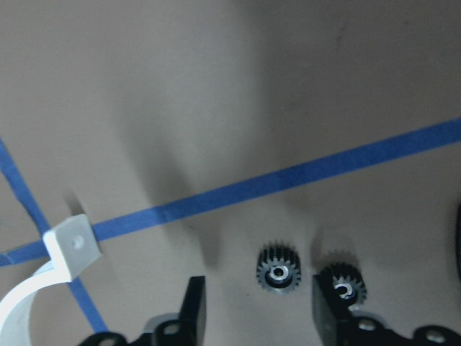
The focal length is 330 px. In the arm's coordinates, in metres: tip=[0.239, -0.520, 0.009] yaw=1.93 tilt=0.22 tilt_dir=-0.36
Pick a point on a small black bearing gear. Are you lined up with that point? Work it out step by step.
Small black bearing gear: at (277, 273)
Going straight down, the gripper lands at: (259, 287)
Error right in the image ≈ 0.009 m
Error up in the image ≈ 0.007 m
Image right, in the arm's axes = (cos(yaw), sin(yaw)) = (cos(1.93), sin(1.93)) = (-0.352, 0.936)
Image up, in the arm's axes = (-sin(yaw), cos(yaw)) = (-0.936, -0.352)
Move = error right * image right + error up * image up = 0.009 * (-0.352, 0.936) + 0.007 * (-0.936, -0.352) = (-0.010, 0.006) m
Target = tip + move = (0.239, -0.520) + (-0.010, 0.006) = (0.229, -0.514) m
Length of the move = sqrt((-0.010)^2 + 0.006^2) = 0.012 m
Lined up (within 0.02 m)? 0.012 < 0.02, so yes
